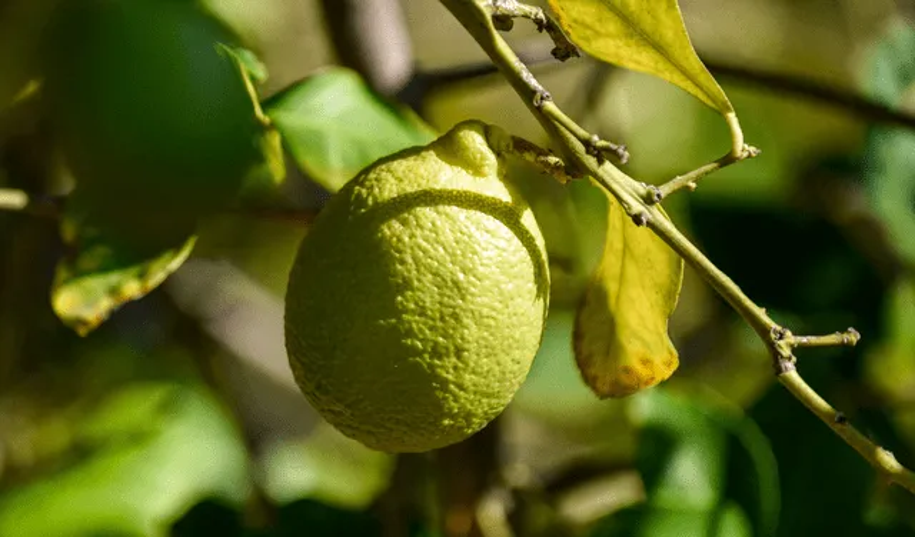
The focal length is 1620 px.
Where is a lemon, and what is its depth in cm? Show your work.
Location: (418, 296)
Edges: (372, 447), (475, 122)
Apparent size = √((475 − 372)² + (447 − 122)²) = 341 px
True size ≈ 8.3 cm
Distance = focal length × true size / apparent size = 1620 × 8.3 / 341 = 39.4 cm
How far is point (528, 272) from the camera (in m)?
0.40
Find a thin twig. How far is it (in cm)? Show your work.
Location: (701, 173)
Edges: (645, 200), (758, 149)
Apparent size = √((758 − 645)² + (200 − 149)²) = 124 px
True size ≈ 3.0 cm
Distance = focal length × true size / apparent size = 1620 × 3.0 / 124 = 39.2 cm
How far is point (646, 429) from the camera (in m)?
0.52
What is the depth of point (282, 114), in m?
0.44
